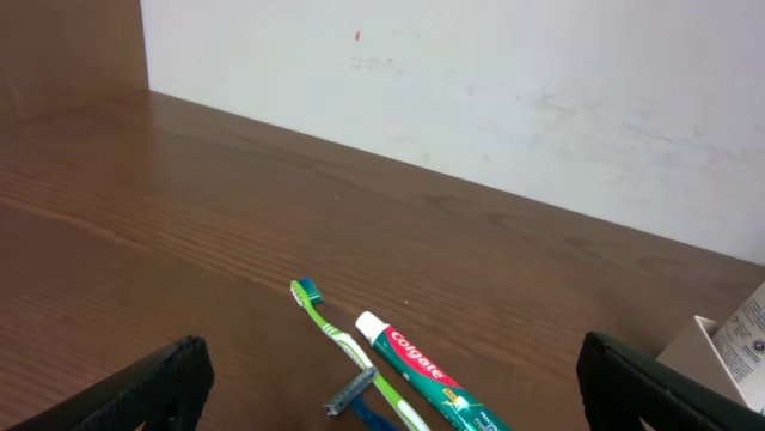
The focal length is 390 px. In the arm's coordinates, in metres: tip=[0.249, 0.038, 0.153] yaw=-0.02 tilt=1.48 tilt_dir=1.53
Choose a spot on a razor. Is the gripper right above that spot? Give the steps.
Razor: pixel (355, 396)
Going straight down, the gripper lands: below the picture
Error right in the picture: about 0.016 m
Error up in the picture: about 0.096 m
Picture right, in the arm's axes = (cos(yaw), sin(yaw)) = (cos(-0.02), sin(-0.02)) = (1.000, -0.020)
Picture up, in the arm's axes = (-sin(yaw), cos(yaw)) = (0.020, 1.000)
Move = error right * picture right + error up * picture up = 0.016 * (1.000, -0.020) + 0.096 * (0.020, 1.000) = (0.018, 0.096) m
Goal = tip + move = (0.249, 0.038) + (0.018, 0.096) = (0.267, 0.134) m
Length of the move = sqrt(0.018^2 + 0.096^2) = 0.098 m
Lined up (within 0.02 m)? 0.098 >= 0.02, so no
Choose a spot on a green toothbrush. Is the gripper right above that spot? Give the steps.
Green toothbrush: pixel (338, 338)
Going straight down, the gripper lands: below the picture
Error right in the picture: about 0.000 m
Error up in the picture: about 0.141 m
Picture right, in the arm's axes = (cos(yaw), sin(yaw)) = (cos(-0.02), sin(-0.02)) = (1.000, -0.020)
Picture up, in the arm's axes = (-sin(yaw), cos(yaw)) = (0.020, 1.000)
Move = error right * picture right + error up * picture up = 0.000 * (1.000, -0.020) + 0.141 * (0.020, 1.000) = (0.003, 0.141) m
Goal = tip + move = (0.249, 0.038) + (0.003, 0.141) = (0.252, 0.179) m
Length of the move = sqrt(0.003^2 + 0.141^2) = 0.141 m
Lined up (within 0.02 m)? 0.141 >= 0.02, so no
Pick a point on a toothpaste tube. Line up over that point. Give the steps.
Toothpaste tube: pixel (424, 371)
Going straight down, the gripper lands: below the picture
Error right in the picture: about 0.062 m
Error up in the picture: about 0.112 m
Picture right, in the arm's axes = (cos(yaw), sin(yaw)) = (cos(-0.02), sin(-0.02)) = (1.000, -0.020)
Picture up, in the arm's axes = (-sin(yaw), cos(yaw)) = (0.020, 1.000)
Move = error right * picture right + error up * picture up = 0.062 * (1.000, -0.020) + 0.112 * (0.020, 1.000) = (0.064, 0.111) m
Goal = tip + move = (0.249, 0.038) + (0.064, 0.111) = (0.313, 0.149) m
Length of the move = sqrt(0.064^2 + 0.111^2) = 0.128 m
Lined up to begin with (within 0.02 m)? 0.128 >= 0.02, so no
